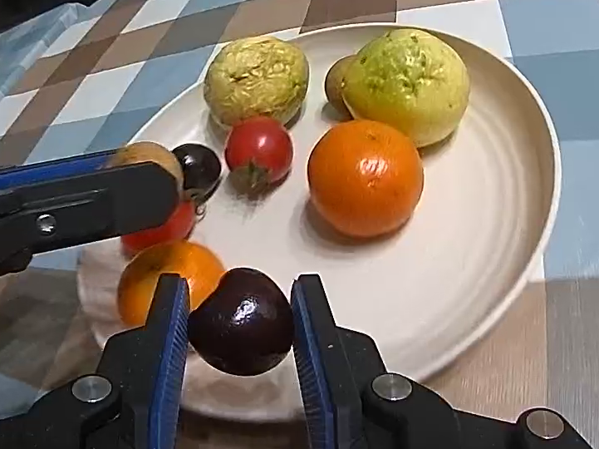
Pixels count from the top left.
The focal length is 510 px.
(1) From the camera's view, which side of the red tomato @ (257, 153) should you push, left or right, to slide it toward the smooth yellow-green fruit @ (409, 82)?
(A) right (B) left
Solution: B
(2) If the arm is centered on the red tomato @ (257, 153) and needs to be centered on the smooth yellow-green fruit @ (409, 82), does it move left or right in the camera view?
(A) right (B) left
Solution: A
